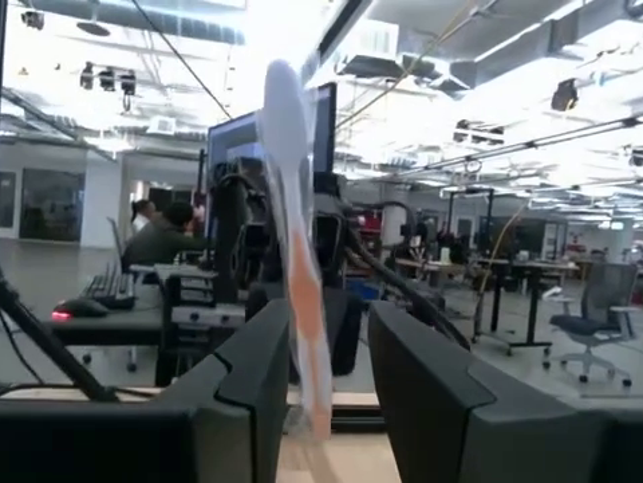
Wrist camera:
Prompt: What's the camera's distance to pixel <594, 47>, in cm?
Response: 381.5cm.

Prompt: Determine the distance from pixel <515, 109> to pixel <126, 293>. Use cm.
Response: 506.8cm.

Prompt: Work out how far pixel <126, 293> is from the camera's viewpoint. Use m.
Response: 1.197m.

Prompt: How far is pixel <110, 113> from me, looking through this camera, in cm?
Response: 465.9cm.

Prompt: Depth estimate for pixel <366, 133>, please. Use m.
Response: 4.997m.

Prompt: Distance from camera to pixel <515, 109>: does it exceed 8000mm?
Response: No.

